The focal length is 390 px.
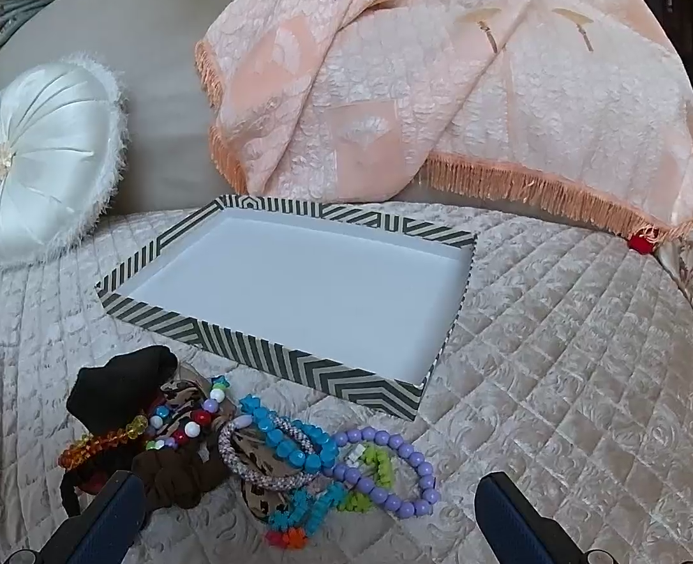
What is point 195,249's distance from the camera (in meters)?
0.459

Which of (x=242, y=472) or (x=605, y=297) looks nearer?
(x=242, y=472)

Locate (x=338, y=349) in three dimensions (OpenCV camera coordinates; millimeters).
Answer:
(-6, 53, 307)

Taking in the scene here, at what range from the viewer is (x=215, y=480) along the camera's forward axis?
20.1cm

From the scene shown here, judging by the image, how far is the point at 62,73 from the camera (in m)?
0.458

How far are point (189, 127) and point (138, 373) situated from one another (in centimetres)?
48.6

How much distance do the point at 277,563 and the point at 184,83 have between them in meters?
0.649

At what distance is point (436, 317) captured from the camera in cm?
33.6

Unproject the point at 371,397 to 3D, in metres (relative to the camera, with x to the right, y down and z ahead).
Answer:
(0.017, 0.075, 0.251)

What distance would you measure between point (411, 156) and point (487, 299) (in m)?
0.234

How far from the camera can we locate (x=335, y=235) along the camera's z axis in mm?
456

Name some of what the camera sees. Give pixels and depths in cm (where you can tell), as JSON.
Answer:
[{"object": "silvery woven bangle", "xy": [257, 477]}, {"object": "shallow striped box", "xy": [237, 345], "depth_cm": 28.2}, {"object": "purple bead bracelet", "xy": [413, 473]}, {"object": "quilted bed", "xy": [556, 358], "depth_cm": 30.2}, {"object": "brown scrunchie", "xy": [180, 480], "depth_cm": 17.8}, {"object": "turquoise bead bracelet", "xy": [290, 447]}]

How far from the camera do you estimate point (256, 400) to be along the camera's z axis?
8.93 inches

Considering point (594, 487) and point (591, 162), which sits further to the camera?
point (591, 162)

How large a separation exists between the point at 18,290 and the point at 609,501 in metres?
0.708

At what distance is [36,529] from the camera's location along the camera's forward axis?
165 mm

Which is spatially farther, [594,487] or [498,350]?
[498,350]

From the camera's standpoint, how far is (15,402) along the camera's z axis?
258mm
